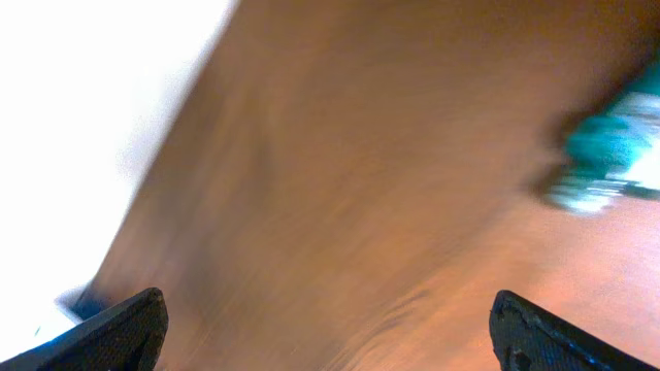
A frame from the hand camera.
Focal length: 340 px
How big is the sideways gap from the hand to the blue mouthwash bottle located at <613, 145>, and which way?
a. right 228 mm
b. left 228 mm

a

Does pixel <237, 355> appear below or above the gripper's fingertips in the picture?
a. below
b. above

a

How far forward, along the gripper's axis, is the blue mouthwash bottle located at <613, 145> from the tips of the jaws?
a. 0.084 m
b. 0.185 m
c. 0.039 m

b

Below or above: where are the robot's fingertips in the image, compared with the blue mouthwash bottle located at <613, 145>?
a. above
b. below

b

